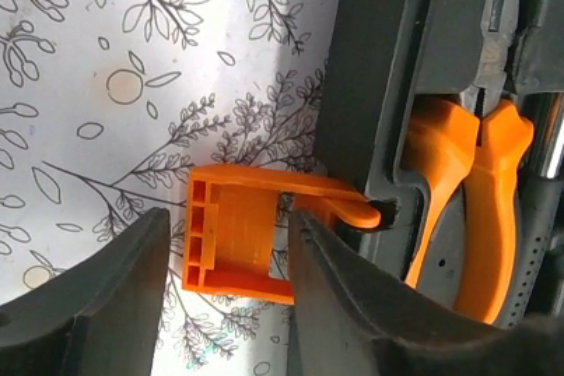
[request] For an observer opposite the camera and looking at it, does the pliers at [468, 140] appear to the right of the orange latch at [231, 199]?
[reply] no
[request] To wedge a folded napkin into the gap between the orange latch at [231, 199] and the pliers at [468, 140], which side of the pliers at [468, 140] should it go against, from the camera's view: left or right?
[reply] left
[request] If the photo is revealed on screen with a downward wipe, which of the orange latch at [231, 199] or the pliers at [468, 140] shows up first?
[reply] the pliers
